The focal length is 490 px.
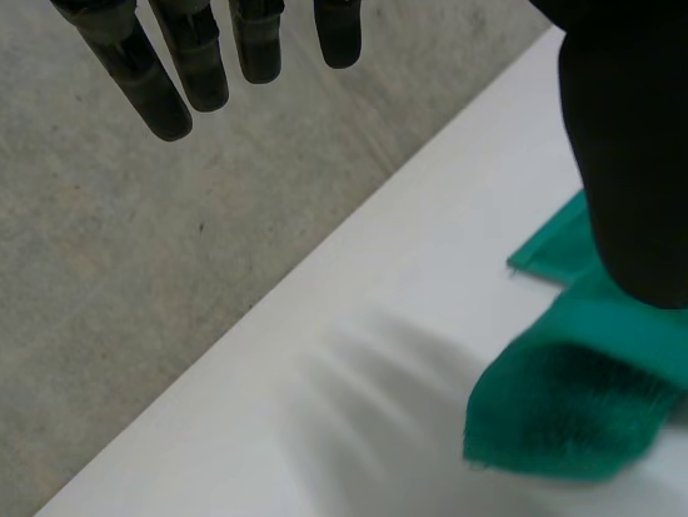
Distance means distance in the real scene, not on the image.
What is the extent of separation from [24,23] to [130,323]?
0.927ft

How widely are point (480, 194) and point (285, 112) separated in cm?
23.6

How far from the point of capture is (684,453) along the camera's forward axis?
0.567ft

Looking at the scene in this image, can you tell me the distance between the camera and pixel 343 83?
1.792 feet

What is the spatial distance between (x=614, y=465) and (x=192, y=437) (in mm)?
317

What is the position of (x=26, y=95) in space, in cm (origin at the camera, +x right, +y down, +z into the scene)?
(-27.7, -14.2, 43.0)

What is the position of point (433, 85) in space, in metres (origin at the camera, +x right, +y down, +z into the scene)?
(0.109, -0.211, 0.593)

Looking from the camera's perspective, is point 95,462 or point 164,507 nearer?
point 164,507

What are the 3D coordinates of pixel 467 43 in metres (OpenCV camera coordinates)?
(0.154, -0.269, 0.604)

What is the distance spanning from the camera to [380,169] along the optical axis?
578 millimetres

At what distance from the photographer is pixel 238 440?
1.175 ft

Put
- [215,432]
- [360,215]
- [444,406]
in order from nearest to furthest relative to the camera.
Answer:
[444,406] < [215,432] < [360,215]

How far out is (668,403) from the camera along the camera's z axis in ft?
0.611

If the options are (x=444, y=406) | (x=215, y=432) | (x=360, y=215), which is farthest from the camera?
(x=360, y=215)

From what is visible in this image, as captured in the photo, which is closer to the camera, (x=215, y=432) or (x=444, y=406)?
(x=444, y=406)

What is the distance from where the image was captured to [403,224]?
0.458 m

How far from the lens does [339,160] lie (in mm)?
557

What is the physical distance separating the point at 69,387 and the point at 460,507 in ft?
1.343

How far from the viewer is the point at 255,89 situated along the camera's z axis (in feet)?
1.664

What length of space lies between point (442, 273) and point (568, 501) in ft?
0.622

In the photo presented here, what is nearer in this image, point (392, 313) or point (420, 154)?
point (392, 313)

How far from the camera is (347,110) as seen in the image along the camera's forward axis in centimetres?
55.3

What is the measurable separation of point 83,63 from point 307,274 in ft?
0.931
